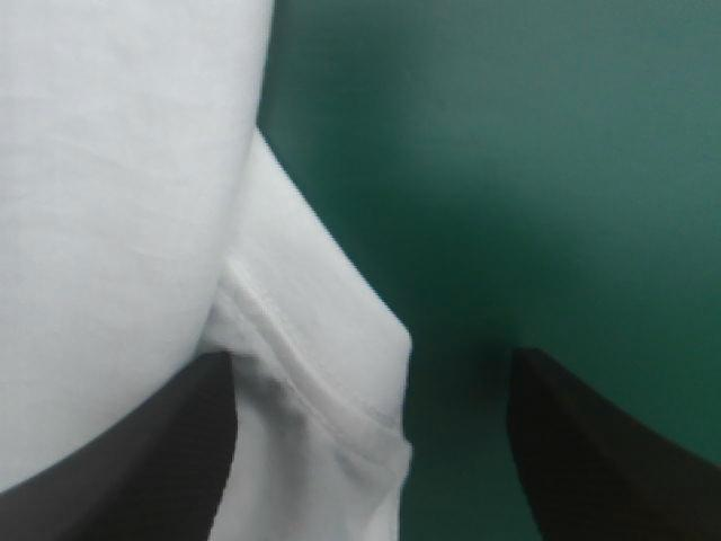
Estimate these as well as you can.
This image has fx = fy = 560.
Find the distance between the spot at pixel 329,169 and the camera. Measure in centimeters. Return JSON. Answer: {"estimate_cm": 11.6}
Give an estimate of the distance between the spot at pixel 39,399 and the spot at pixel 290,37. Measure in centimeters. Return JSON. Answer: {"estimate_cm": 9.3}
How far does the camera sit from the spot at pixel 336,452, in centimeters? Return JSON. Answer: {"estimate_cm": 12.9}
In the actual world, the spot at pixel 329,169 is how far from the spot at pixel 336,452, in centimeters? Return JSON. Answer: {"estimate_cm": 6.5}
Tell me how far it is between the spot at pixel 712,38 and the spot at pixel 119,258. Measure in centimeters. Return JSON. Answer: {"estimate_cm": 12.5}
